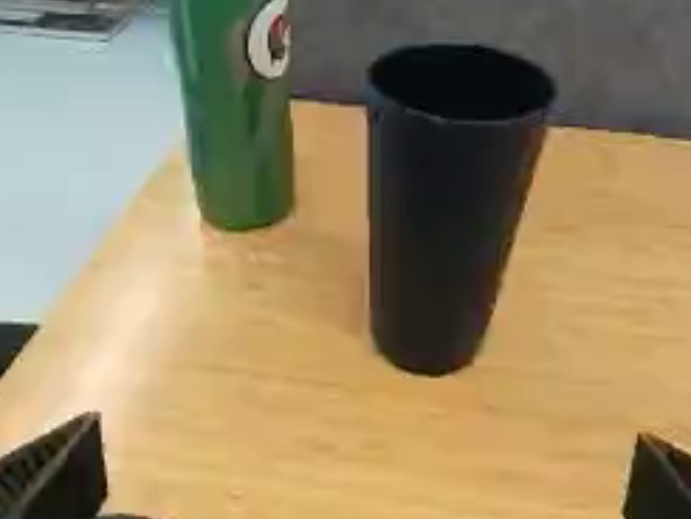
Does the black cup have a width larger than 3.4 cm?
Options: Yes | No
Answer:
Yes
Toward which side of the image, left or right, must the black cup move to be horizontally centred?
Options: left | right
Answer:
left
